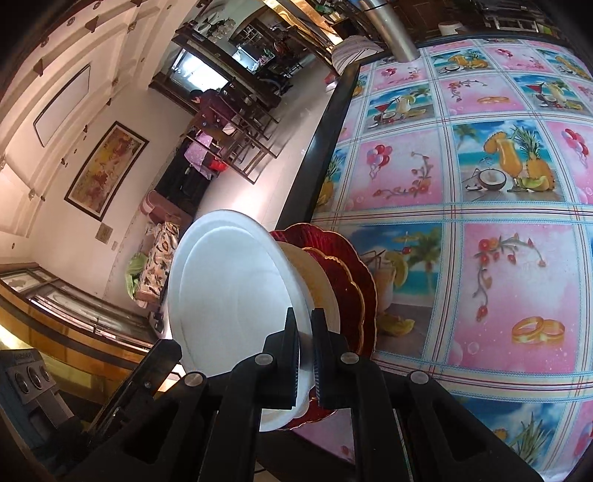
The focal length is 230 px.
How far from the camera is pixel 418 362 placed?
153 mm

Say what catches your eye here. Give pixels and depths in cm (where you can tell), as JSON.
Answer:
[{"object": "pink patterned cloth", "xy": [482, 185], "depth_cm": 16.9}, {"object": "cream bowl", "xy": [315, 281]}]

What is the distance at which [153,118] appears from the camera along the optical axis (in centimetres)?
339.0

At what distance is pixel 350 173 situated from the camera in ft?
0.992

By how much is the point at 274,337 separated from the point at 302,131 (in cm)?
257.0

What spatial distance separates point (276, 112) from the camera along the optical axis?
327.8 centimetres

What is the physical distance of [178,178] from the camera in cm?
353.9

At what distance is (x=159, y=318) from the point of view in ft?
9.342

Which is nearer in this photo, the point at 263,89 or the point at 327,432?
the point at 327,432

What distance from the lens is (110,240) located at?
3.030 metres

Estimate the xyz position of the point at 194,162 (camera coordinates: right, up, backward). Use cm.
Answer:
(-181.3, 156.1, -330.2)

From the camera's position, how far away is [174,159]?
3.574 metres

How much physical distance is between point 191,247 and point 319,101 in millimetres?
2966

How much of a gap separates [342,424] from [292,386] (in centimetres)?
14.8

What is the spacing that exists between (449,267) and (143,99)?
5688 millimetres

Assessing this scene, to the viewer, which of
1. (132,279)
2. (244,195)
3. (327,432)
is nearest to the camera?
(327,432)

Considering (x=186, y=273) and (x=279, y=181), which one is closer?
(x=186, y=273)

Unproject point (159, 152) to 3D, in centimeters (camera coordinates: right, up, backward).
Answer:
(-289.2, 207.8, -362.1)
